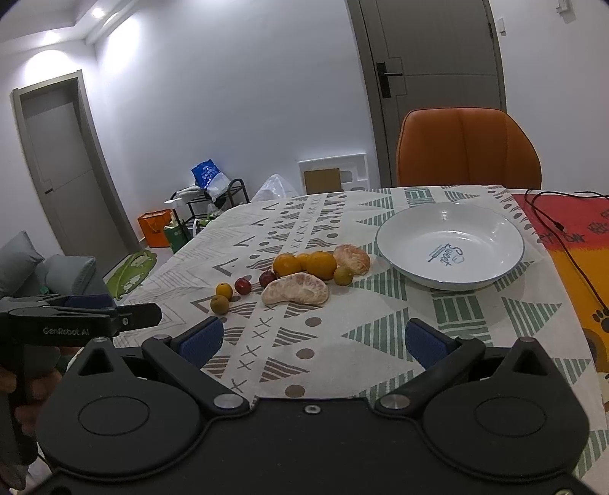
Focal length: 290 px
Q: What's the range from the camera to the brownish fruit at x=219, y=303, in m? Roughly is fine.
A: 0.36
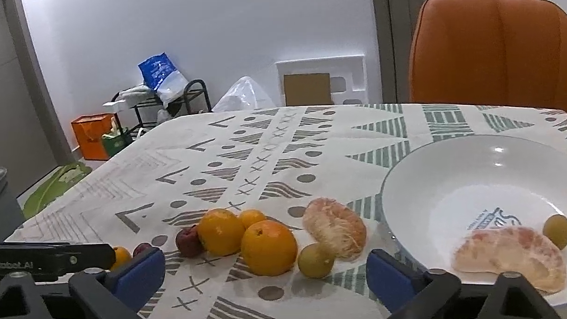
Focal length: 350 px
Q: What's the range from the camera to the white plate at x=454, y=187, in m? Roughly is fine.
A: 0.28
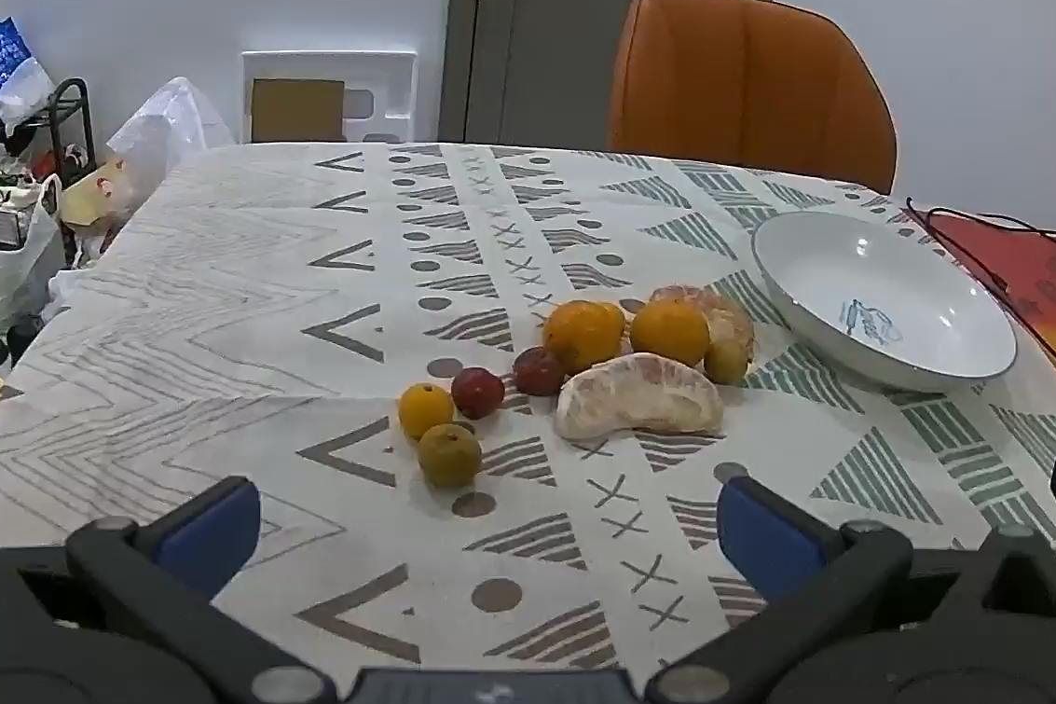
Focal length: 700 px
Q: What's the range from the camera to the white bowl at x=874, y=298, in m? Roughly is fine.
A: 0.47
